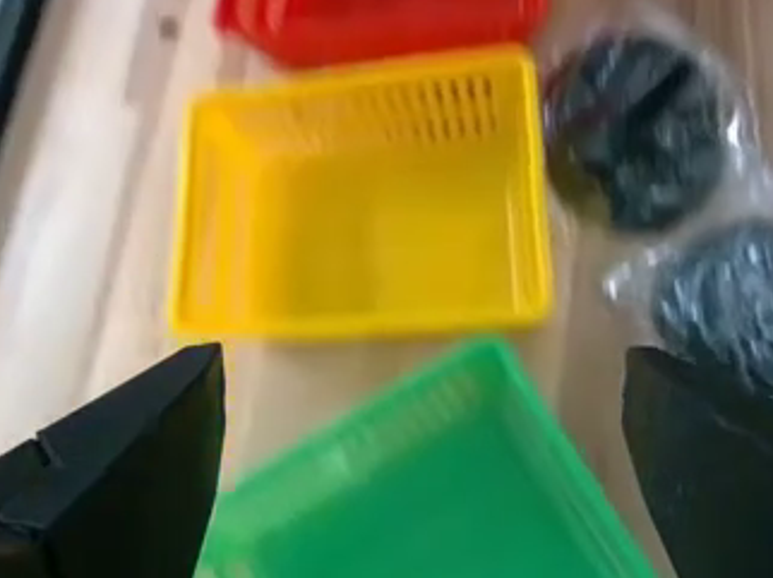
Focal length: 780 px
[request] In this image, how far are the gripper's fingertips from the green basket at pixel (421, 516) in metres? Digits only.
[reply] 0.229
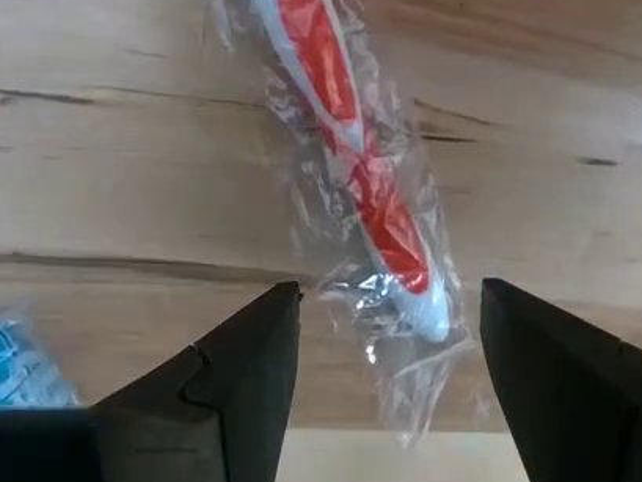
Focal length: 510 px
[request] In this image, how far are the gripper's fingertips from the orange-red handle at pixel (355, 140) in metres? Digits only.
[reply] 0.035
